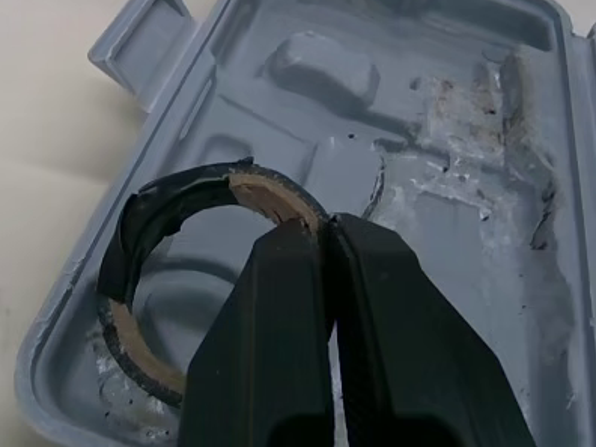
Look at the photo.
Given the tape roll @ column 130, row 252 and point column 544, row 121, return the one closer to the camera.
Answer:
tape roll @ column 130, row 252
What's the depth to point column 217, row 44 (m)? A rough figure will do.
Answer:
0.19
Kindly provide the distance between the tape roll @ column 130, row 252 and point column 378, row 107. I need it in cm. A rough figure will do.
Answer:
11
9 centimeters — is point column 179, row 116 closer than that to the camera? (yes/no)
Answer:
No
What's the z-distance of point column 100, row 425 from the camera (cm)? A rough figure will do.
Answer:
13
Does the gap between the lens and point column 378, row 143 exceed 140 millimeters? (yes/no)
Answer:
Yes
